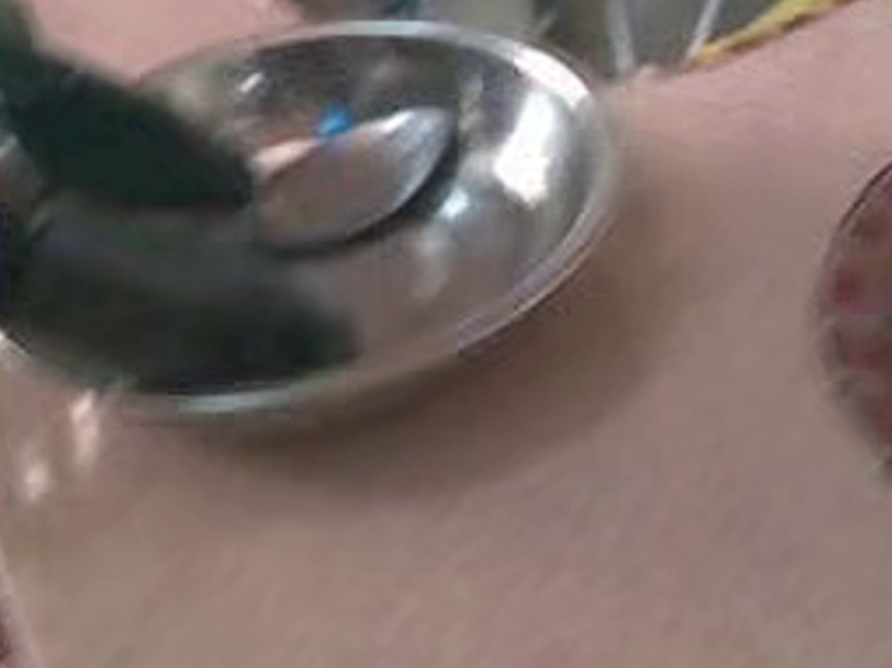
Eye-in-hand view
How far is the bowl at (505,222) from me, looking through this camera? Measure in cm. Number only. 31.3
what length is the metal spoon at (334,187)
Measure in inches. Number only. 1.8
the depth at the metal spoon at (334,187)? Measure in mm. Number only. 332
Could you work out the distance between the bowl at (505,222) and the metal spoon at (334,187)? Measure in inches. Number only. 1.7
